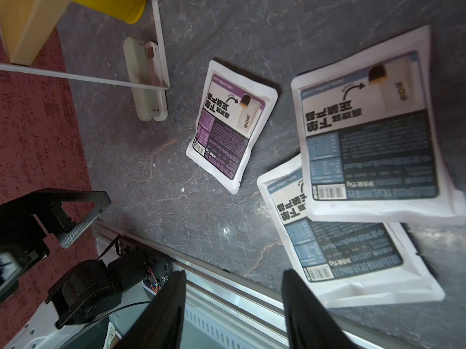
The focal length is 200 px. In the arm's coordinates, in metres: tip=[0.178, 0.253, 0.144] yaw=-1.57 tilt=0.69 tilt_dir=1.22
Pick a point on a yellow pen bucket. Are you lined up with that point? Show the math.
Yellow pen bucket: pixel (123, 12)
Going straight down, the gripper lands at: (307, 205)
Error right in the image ≈ -0.282 m
Error up in the image ≈ 0.212 m
Image right, in the arm's axes = (cos(yaw), sin(yaw)) = (cos(-1.57), sin(-1.57)) = (0.001, -1.000)
Image up, in the arm's axes = (-sin(yaw), cos(yaw)) = (1.000, 0.001)
Move = error right × image right + error up × image up = -0.282 × (0.001, -1.000) + 0.212 × (1.000, 0.001) = (0.212, 0.282) m
New position = tip + move = (0.178, 0.253) + (0.212, 0.282) = (0.390, 0.535) m
Distance to move = √(0.212² + 0.282²) = 0.353 m
Lined up (within 0.02 m)? 0.353 ≥ 0.02, so no
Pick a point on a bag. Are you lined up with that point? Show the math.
Bag: pixel (237, 103)
Going straight down, the gripper lands at: (307, 205)
Error right in the image ≈ -0.087 m
Error up in the image ≈ 0.087 m
Image right, in the arm's axes = (cos(yaw), sin(yaw)) = (cos(-1.57), sin(-1.57)) = (0.001, -1.000)
Image up, in the arm's axes = (-sin(yaw), cos(yaw)) = (1.000, 0.001)
Move = error right × image right + error up × image up = -0.087 × (0.001, -1.000) + 0.087 × (1.000, 0.001) = (0.087, 0.087) m
New position = tip + move = (0.178, 0.253) + (0.087, 0.087) = (0.265, 0.340) m
Distance to move = √(0.087² + 0.087²) = 0.123 m
Lined up (within 0.02 m)? 0.123 ≥ 0.02, so no
